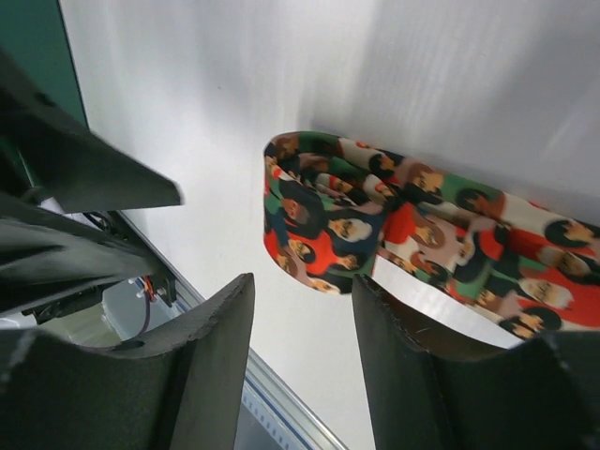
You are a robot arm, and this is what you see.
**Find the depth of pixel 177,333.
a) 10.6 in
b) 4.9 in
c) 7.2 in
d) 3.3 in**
d)

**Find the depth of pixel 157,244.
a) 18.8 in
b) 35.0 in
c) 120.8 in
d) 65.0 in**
a)

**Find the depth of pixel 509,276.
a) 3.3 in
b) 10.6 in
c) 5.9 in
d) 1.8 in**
c)

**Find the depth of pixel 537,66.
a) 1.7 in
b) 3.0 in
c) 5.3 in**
c)

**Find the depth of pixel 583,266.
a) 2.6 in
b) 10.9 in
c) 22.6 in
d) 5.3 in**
d)

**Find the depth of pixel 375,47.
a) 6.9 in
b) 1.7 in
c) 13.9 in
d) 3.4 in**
a)

